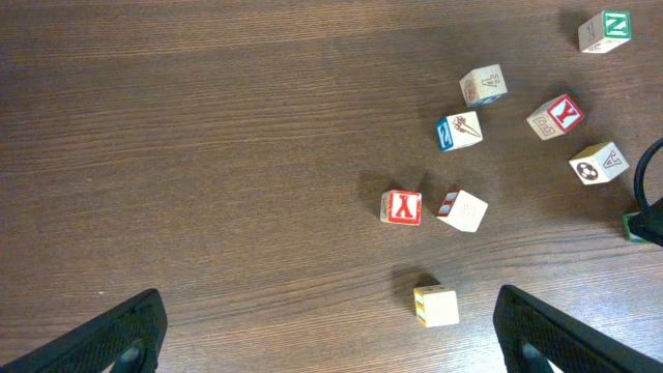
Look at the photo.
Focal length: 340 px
In the left-right direction, the pale block at (436, 304) is displaced from the claw by 9.5 cm to the right.
The fingertips would come level with the pale block at (436, 304) after a forward move of 15.6 cm.
The separation between the fingertips and the red-faced cube at (401, 202) measures 22.7 cm.
